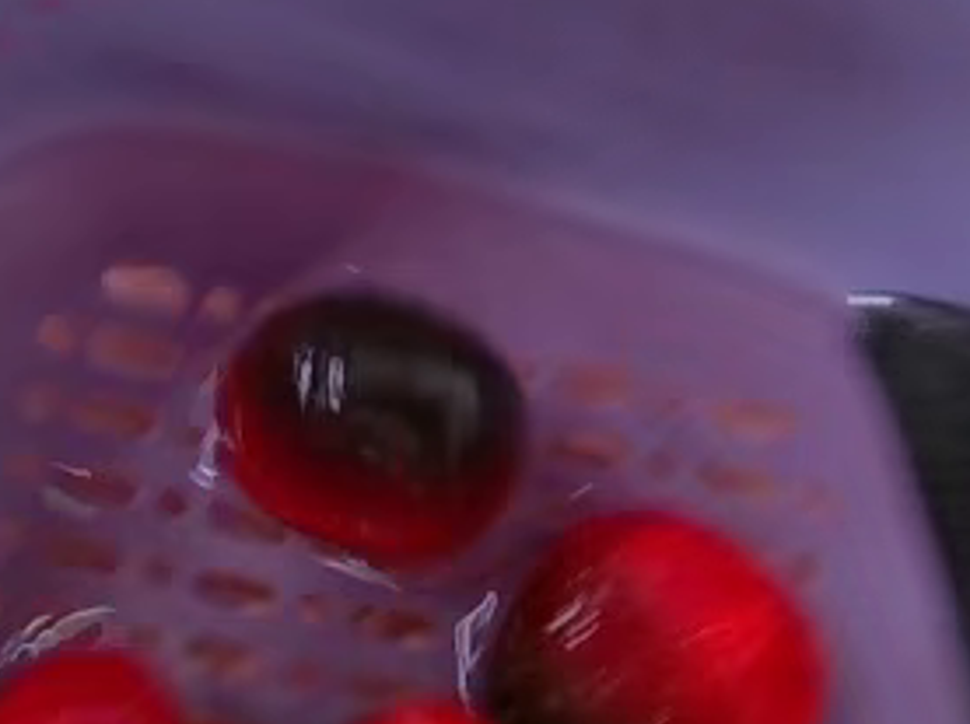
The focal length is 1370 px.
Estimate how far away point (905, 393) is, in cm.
9.9
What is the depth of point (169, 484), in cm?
14.6
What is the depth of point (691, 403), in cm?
15.0
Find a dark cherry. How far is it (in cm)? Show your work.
Position in the image: (372, 421)
Edge pixels: (229, 361), (514, 487)
Size in the image = √((514 − 229)² + (487 − 361)²) = 312 px
True size ≈ 3.2 cm
Depth = focal length × true size ÷ size in the image = 1370 × 3.2 ÷ 312 = 14.1 cm
